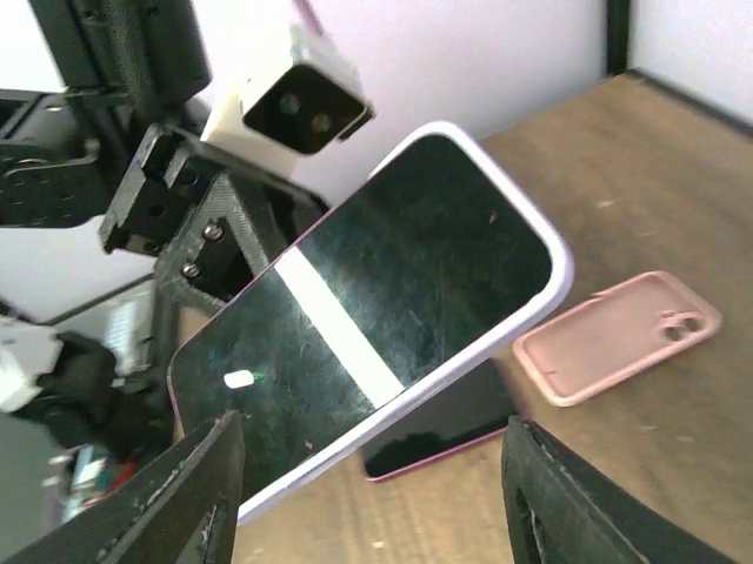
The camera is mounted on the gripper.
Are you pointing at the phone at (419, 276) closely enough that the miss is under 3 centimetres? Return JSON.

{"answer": true}

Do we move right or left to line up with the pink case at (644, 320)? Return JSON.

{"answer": "right"}

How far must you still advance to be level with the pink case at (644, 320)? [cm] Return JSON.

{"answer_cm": 27.8}

